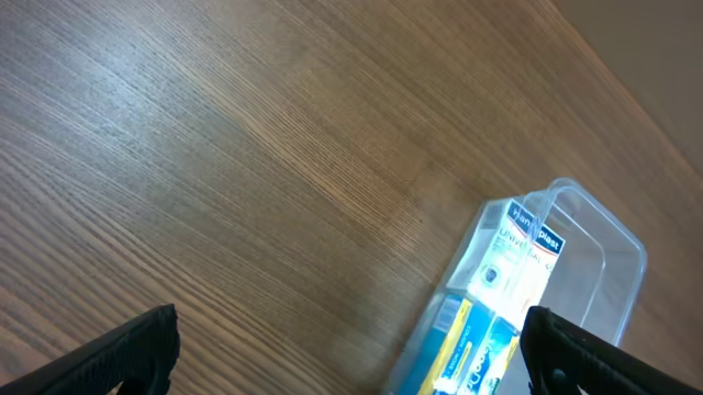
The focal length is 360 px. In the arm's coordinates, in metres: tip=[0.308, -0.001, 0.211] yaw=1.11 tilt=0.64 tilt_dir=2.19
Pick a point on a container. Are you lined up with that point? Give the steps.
Container: at (560, 219)
Spot straight below the gripper: (262, 261)
Offset right in the image: about 0.349 m
Offset up in the image: about 0.045 m
Image right, in the arm's axes = (cos(yaw), sin(yaw)) = (cos(1.11), sin(1.11)) = (0.445, 0.896)
Image up, in the arm's axes = (-sin(yaw), cos(yaw)) = (-0.896, 0.445)
Move = offset right * image right + offset up * image up = 0.349 * (0.445, 0.896) + 0.045 * (-0.896, 0.445) = (0.115, 0.333) m
New position = tip + move = (0.308, -0.001) + (0.115, 0.333) = (0.423, 0.332) m
Distance to move = sqrt(0.115^2 + 0.333^2) = 0.352 m
Lined up (within 0.02 m)? 0.352 >= 0.02, so no
